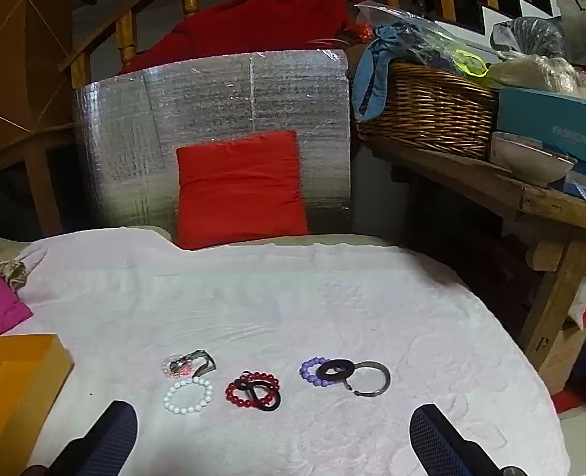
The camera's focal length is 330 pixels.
Between the wooden table @ (533, 198) and the white blanket @ (319, 466), the greater distance from the camera belongs to the wooden table.
Depth comparison of the spot at pixel (131, 303) and the spot at pixel (174, 123): the farther is the spot at pixel (174, 123).
The spot at pixel (333, 267) lies at roughly 705 mm from the camera.
Looking at the red cushion @ (241, 187) and the spot at pixel (483, 144), what sits nearer the lens is the spot at pixel (483, 144).
The 3D distance between the white blanket @ (319, 466) and the spot at pixel (357, 306) comes to 316 mm.
Measured point to point, the red cushion @ (241, 187) and the wooden table @ (533, 198) are 816 mm apart.
The spot at pixel (357, 306) appears at a camera distance of 560 mm.
Of the spot at pixel (154, 406) and the spot at pixel (33, 246), the one sitting further away is the spot at pixel (33, 246).
